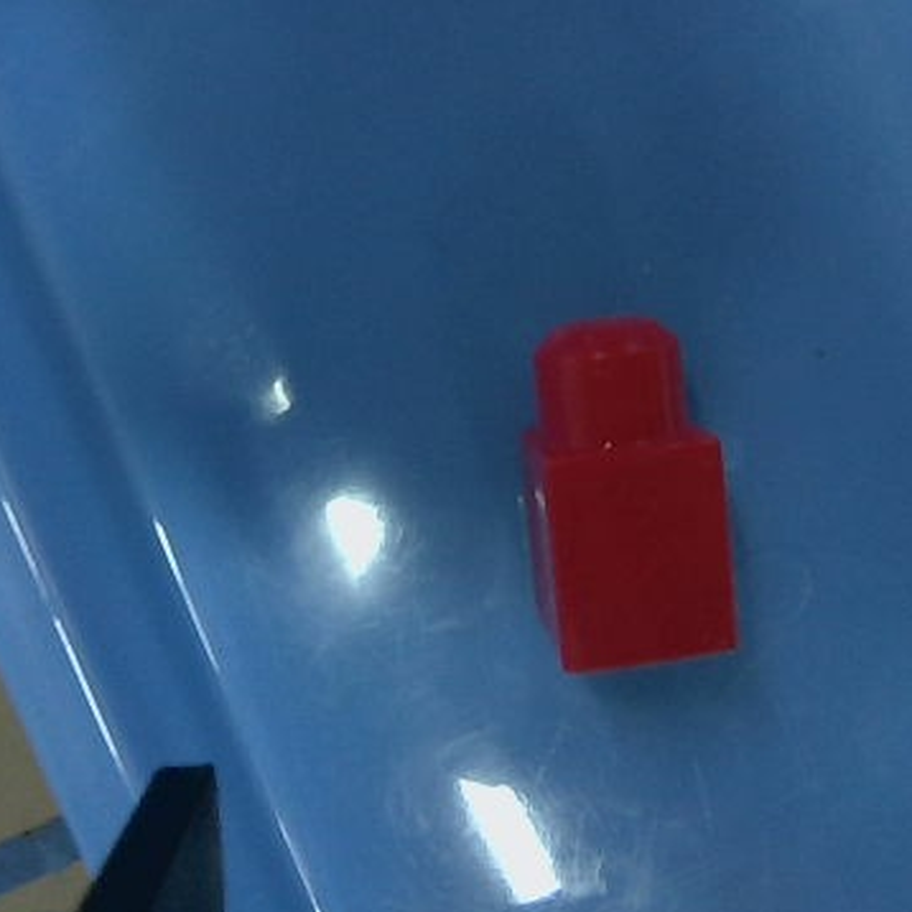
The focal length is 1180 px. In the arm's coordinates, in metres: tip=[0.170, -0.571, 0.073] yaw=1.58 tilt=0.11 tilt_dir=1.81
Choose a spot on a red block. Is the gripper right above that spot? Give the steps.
Red block: at (633, 515)
Spot straight below the gripper: (506, 625)
Offset right in the picture ≈ 0.018 m
Offset up in the picture ≈ 0.028 m
Picture right, in the arm's axes = (cos(yaw), sin(yaw)) = (cos(1.58), sin(1.58)) = (-0.009, 1.000)
Picture up, in the arm's axes = (-sin(yaw), cos(yaw)) = (-1.000, -0.009)
Move = offset right × picture right + offset up × picture up = 0.018 × (-0.009, 1.000) + 0.028 × (-1.000, -0.009) = (-0.028, 0.018) m
Target = tip + move = (0.170, -0.571) + (-0.028, 0.018) = (0.142, -0.553) m
Distance to move = √((-0.028)² + 0.018²) = 0.033 m
Lined up (within 0.02 m)? 0.033 ≥ 0.02, so no
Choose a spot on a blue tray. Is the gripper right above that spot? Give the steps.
Blue tray: at (44, 258)
Spot straight below the gripper: (506, 625)
Offset right in the picture ≈ -0.083 m
Offset up in the picture ≈ 0.074 m
Picture right, in the arm's axes = (cos(yaw), sin(yaw)) = (cos(1.58), sin(1.58)) = (-0.009, 1.000)
Picture up, in the arm's axes = (-sin(yaw), cos(yaw)) = (-1.000, -0.009)
Move = offset right × picture right + offset up × picture up = -0.083 × (-0.009, 1.000) + 0.074 × (-1.000, -0.009) = (-0.073, -0.084) m
Target = tip + move = (0.170, -0.571) + (-0.073, -0.084) = (0.097, -0.655) m
Distance to move = √((-0.073)² + (-0.084)²) = 0.111 m
Lined up (within 0.02 m)? 0.111 ≥ 0.02, so no
